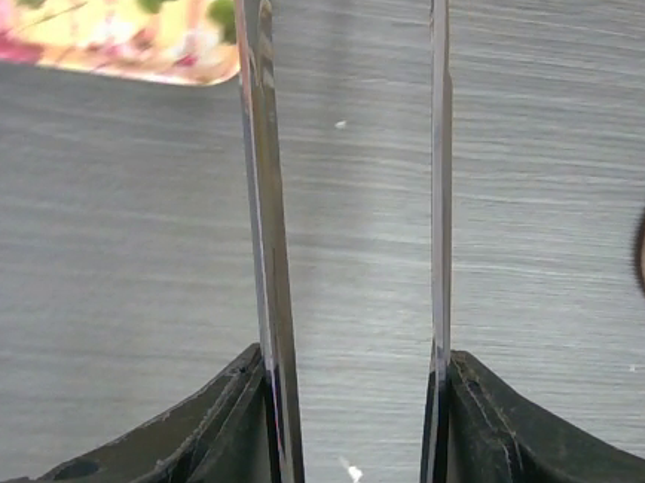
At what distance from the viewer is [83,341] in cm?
30.3

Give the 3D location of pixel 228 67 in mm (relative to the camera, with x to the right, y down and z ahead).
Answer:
(-42, -78, 273)

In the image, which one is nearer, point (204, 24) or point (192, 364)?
point (204, 24)

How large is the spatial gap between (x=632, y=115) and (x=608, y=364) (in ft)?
0.443

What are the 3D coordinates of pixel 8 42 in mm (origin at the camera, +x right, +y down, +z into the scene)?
(-138, -87, 276)

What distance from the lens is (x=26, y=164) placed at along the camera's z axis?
29.0 centimetres

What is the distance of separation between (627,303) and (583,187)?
7.0 centimetres

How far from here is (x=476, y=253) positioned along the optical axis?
0.981 ft

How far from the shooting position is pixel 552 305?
304mm

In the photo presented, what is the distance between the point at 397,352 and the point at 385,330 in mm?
14

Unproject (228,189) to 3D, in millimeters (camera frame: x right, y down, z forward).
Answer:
(-45, -25, 293)

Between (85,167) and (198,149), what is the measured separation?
0.177 ft

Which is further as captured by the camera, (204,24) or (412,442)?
(412,442)

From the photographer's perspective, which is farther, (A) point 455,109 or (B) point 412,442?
(B) point 412,442

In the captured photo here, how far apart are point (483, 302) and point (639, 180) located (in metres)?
0.103

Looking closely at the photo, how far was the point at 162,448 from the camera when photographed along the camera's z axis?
8.1 cm

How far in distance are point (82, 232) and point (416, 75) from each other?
17.9cm

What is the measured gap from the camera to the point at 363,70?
285mm

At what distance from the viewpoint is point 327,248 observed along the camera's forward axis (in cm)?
29.8

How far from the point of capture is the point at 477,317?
304mm

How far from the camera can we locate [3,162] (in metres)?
0.290
